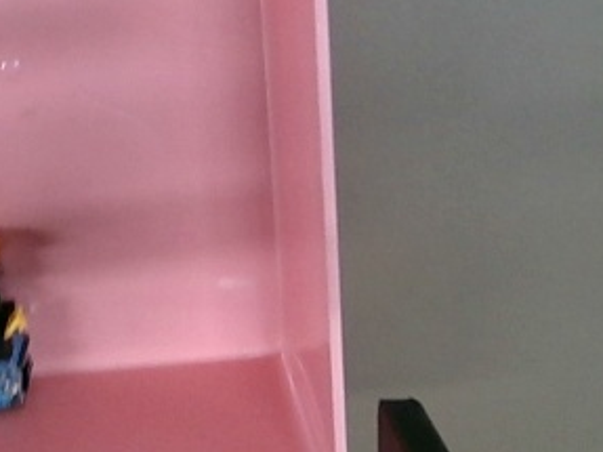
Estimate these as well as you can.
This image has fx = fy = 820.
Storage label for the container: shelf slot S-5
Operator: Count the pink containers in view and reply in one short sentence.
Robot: There is one pink container.
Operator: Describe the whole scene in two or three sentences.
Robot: A glossy pink container fills the left part of the view, with a plain grey surface to its right. A small blue, black and yellow object sits at the left edge, partly cut off, with a bit of something orange above it. A dark piece, probably part of the gripper, pokes in at the bottom.
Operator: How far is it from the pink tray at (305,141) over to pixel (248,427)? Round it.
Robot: 14 centimetres
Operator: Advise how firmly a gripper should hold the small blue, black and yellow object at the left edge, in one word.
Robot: Gently
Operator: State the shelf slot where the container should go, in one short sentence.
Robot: The container should go in shelf slot S-5.
